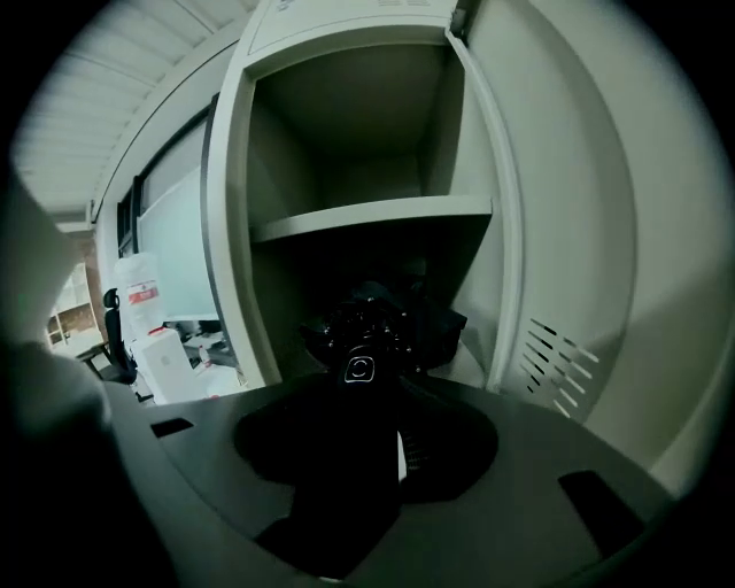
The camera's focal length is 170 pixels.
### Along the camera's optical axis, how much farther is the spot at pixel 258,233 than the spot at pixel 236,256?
Compared with the spot at pixel 236,256, the spot at pixel 258,233 is farther from the lens by 4.1 cm.

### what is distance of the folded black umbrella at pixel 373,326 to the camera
The folded black umbrella at pixel 373,326 sits 11.1 cm from the camera.

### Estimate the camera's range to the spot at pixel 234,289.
The estimated depth of the spot at pixel 234,289 from the camera is 14.5 cm.

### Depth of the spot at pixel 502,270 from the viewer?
Looking through the camera, the spot at pixel 502,270 is about 15.0 cm away.

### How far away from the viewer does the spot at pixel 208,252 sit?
The spot at pixel 208,252 lies at roughly 15.1 cm from the camera.

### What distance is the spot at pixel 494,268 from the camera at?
From the viewpoint of this photo, the spot at pixel 494,268 is 16.4 cm away.

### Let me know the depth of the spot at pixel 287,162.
Relative to the camera, the spot at pixel 287,162 sits at a depth of 26.0 cm.

